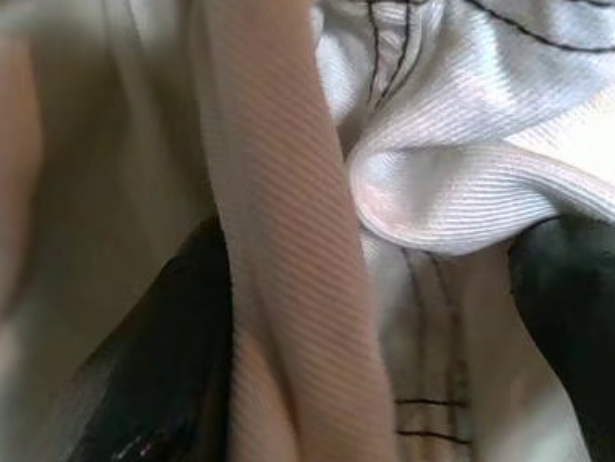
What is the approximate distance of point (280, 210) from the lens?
64 millimetres

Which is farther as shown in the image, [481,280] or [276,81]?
[481,280]

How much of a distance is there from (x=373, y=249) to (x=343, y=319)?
1.13 inches

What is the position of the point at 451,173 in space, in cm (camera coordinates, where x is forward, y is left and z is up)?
(8.3, -1.9, 0.7)

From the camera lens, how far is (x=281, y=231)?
6.5 centimetres

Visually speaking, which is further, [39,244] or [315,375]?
[39,244]

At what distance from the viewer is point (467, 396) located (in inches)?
4.20

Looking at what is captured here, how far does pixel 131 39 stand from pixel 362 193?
4.3 cm

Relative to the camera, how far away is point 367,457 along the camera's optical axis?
0.221 feet

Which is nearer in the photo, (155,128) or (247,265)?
(247,265)

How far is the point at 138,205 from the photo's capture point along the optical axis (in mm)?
100

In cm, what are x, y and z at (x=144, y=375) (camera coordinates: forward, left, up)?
(6.4, 1.5, -1.4)

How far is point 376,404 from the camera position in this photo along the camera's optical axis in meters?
0.066

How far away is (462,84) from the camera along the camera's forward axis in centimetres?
7.5

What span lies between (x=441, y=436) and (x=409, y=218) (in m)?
0.041

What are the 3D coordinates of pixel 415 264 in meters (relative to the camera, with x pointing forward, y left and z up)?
(0.096, -0.016, -0.005)

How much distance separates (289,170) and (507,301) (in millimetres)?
49

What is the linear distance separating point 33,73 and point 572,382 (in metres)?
0.085

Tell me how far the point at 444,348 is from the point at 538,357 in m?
0.015

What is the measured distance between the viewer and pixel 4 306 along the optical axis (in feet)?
0.336

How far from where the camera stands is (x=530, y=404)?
9.9 centimetres
